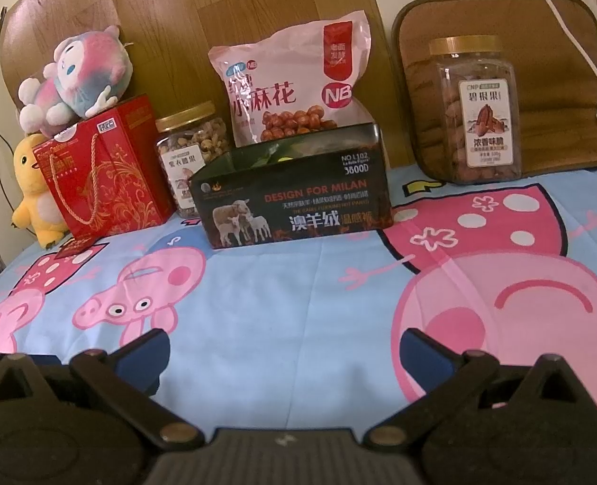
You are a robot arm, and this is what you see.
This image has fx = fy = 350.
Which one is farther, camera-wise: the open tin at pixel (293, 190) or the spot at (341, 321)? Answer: open tin at pixel (293, 190)
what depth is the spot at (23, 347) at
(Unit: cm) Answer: 29.1
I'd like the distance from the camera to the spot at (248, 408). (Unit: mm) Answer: 195
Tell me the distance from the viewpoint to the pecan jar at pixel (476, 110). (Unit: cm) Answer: 32.0
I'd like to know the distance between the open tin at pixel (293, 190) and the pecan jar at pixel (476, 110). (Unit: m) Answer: 0.215
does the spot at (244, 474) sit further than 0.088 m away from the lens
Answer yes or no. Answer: no
